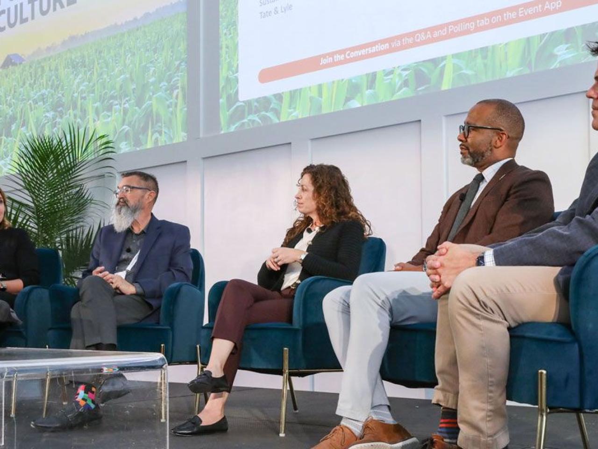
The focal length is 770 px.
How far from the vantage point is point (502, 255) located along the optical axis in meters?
2.14

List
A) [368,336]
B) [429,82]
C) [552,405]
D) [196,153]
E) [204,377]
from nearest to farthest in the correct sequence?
[552,405], [368,336], [204,377], [429,82], [196,153]

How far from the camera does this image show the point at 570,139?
3.63 meters

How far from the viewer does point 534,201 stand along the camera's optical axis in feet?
8.35

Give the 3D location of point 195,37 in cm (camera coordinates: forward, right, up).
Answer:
(548, -74, 132)

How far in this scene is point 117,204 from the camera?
161 inches

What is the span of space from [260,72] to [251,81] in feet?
0.40

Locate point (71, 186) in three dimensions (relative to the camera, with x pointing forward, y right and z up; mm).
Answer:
(5844, -1724, 285)

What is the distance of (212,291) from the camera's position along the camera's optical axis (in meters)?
3.47

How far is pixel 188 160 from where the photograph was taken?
5.48m

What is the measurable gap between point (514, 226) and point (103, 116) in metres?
4.49

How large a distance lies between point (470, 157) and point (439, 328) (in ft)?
2.72

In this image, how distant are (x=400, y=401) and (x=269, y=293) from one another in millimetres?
1267

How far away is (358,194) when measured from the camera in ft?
14.9

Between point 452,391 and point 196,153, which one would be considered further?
point 196,153

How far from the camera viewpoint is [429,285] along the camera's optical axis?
8.31ft

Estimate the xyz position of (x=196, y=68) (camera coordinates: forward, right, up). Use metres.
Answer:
(5.46, -0.72, 1.10)

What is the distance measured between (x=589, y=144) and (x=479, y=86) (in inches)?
24.7

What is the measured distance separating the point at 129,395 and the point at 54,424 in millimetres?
194

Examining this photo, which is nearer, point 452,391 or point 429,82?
point 452,391

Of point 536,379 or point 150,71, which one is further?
point 150,71

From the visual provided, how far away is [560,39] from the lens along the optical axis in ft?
11.8

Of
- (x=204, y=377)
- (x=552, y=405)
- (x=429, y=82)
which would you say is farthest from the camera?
(x=429, y=82)
